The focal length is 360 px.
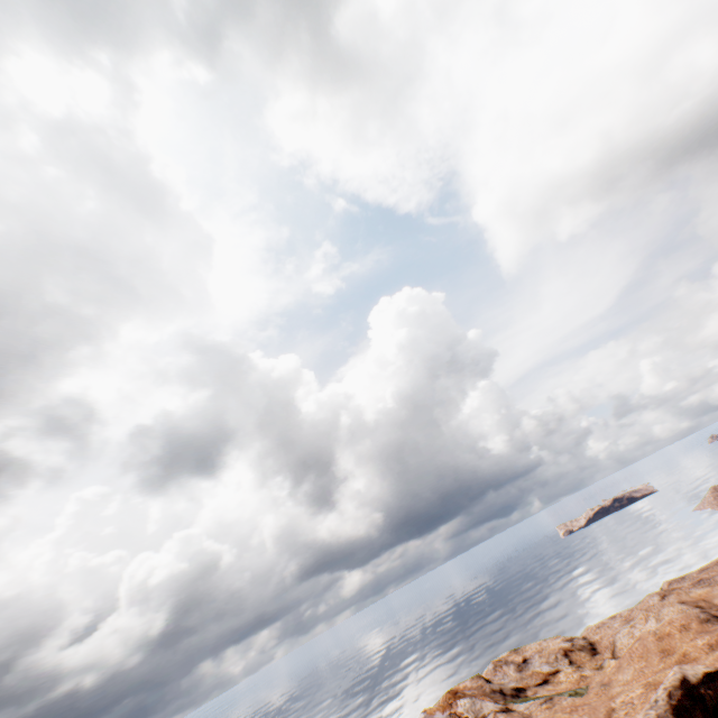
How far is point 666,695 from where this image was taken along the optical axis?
13.7 metres

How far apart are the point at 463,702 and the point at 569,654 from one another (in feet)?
62.9

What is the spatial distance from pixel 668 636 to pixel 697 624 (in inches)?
98.8

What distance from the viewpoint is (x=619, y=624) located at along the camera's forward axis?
120 feet

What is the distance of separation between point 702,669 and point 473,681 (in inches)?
753

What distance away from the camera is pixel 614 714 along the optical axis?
1777 centimetres

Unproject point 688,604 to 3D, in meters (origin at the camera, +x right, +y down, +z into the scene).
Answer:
(30.12, 22.43, 32.84)

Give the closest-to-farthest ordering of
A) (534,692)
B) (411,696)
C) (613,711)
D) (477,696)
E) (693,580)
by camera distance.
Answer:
(613,711) < (477,696) < (534,692) < (693,580) < (411,696)

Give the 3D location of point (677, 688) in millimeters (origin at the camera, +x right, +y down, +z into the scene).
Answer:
(12244, 12676, 13820)

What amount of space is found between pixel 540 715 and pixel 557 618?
78279 millimetres

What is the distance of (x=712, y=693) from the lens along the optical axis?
13391mm

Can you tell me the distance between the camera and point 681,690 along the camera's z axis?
1370 cm

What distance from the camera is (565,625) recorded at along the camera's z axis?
74000 millimetres

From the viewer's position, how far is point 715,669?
14.7m

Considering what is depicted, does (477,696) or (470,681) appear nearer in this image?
(477,696)

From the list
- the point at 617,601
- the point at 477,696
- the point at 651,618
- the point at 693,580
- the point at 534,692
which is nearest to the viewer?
the point at 477,696

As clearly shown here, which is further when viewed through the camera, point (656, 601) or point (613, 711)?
point (656, 601)

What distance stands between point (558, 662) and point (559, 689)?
6.26 metres

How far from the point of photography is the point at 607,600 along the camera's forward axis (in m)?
75.4

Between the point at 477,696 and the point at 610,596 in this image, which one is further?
the point at 610,596

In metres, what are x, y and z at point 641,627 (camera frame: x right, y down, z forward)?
(26.33, 25.07, 33.50)

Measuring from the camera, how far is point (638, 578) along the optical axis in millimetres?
78375

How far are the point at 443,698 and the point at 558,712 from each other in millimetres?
9905
